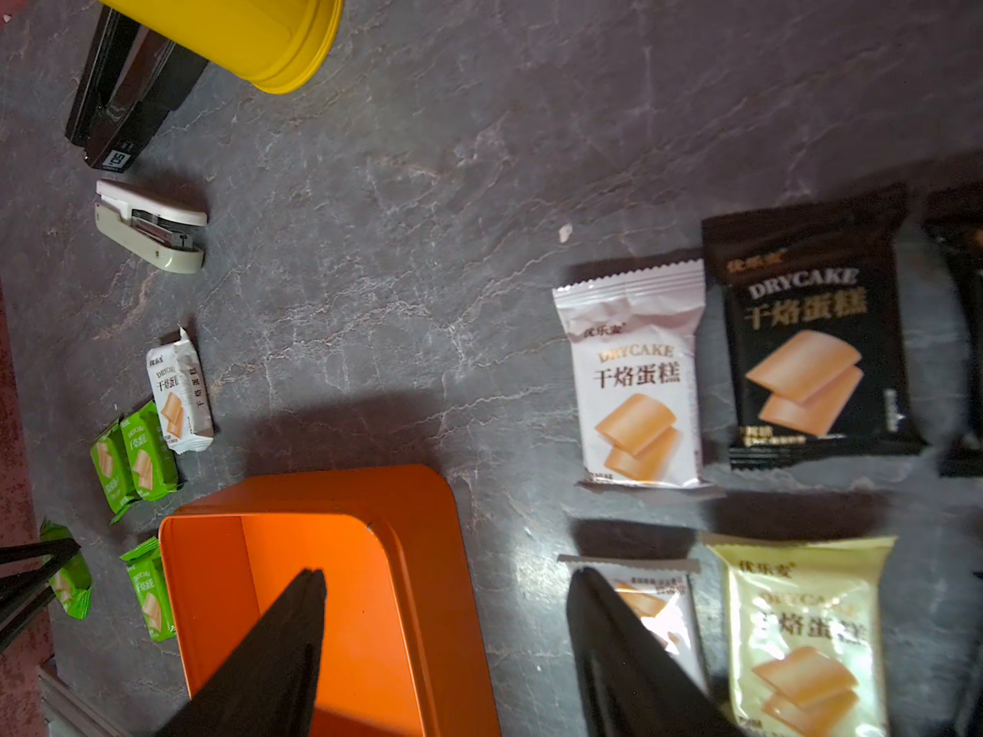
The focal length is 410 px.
The sideways correction needed to align the end effector with the pale yellow packet seen at (802, 589) is 5.0 in right.
The three-part move needed to put the fingertips on the black packet seen at (802, 262) is 4.7 in right, 2.1 in up and 3.0 in forward.
The distance from the camera to the black stapler seen at (139, 78) is 11.1 in.
For the fingertips to be even with the pale yellow packet seen at (802, 589), the arm must advance 1.4 in.
To bring the jaws onto the black stapler seen at (139, 78) vertically in the wrist view, the gripper should travel 4.9 in up.
The forward offset of the white packet seen at (172, 362) from the gripper's fingertips along the gripper's axis is 8.7 in.
Lining my fingers up with the black stapler seen at (139, 78) takes a sideways move of 8.2 in left.
